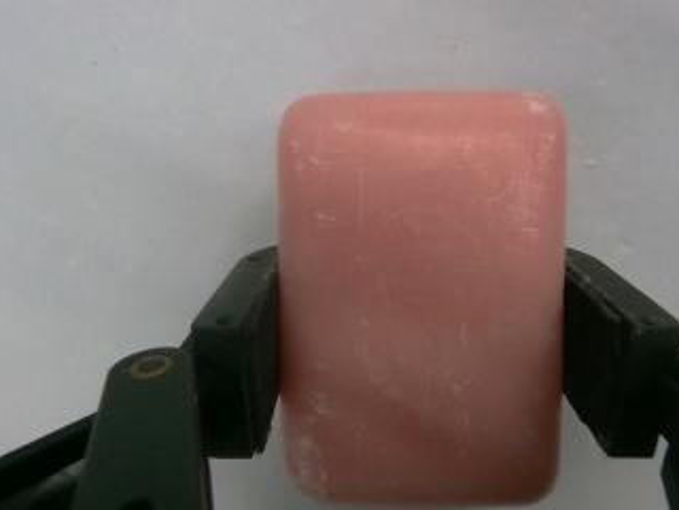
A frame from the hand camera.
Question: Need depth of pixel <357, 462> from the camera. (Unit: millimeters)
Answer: The depth is 75mm.

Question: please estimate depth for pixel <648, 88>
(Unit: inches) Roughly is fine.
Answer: Around 4in.

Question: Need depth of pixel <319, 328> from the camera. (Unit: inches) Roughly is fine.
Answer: It's roughly 3in from the lens.

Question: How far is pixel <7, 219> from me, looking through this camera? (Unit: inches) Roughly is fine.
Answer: It's about 5in away.

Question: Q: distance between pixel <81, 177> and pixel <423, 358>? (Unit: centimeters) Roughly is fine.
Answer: My estimate is 9cm.

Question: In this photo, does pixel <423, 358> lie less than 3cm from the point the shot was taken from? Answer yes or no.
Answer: No.

